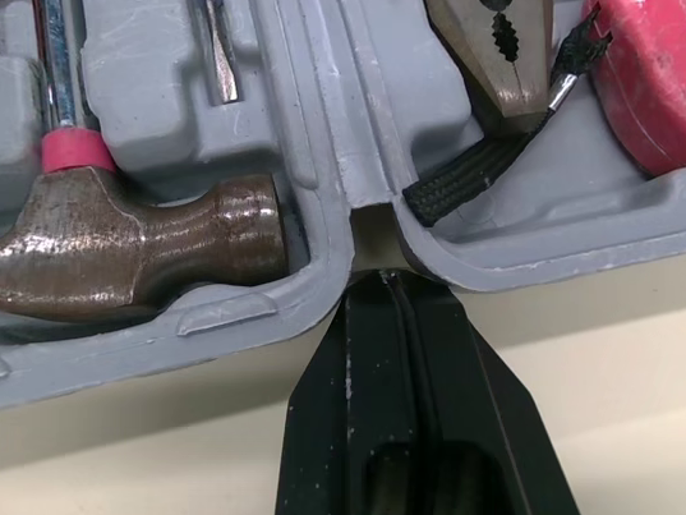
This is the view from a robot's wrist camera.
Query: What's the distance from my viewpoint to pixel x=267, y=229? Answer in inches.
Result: 3 inches.
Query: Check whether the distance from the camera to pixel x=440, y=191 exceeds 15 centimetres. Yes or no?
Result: No.
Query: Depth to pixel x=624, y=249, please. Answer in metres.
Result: 0.09 metres.
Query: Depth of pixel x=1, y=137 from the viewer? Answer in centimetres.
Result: 9 centimetres.
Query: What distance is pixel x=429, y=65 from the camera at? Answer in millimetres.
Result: 94 millimetres.
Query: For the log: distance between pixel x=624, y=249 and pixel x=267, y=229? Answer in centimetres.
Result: 6 centimetres.
